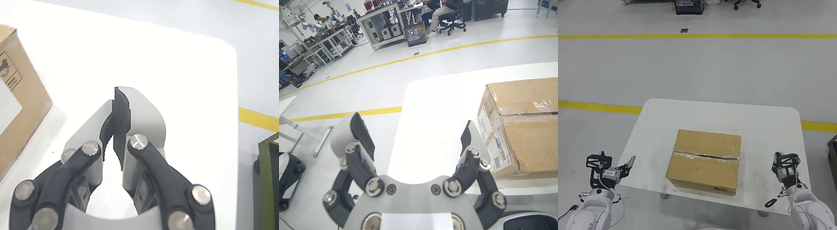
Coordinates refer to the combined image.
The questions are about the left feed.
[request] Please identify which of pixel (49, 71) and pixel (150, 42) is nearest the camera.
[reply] Looking at pixel (49, 71) and pixel (150, 42), what sits nearer the lens is pixel (49, 71).
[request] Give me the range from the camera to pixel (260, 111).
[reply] Measured from the camera, pixel (260, 111) is 111.9 cm away.
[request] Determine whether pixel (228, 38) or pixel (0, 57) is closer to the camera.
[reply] Between pixel (228, 38) and pixel (0, 57), the one closer to the camera is pixel (0, 57).
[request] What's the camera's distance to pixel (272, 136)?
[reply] In this image, the depth of pixel (272, 136) is roughly 81.1 cm.
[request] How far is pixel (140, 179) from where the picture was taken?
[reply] Pixel (140, 179) sits 8.7 cm from the camera.
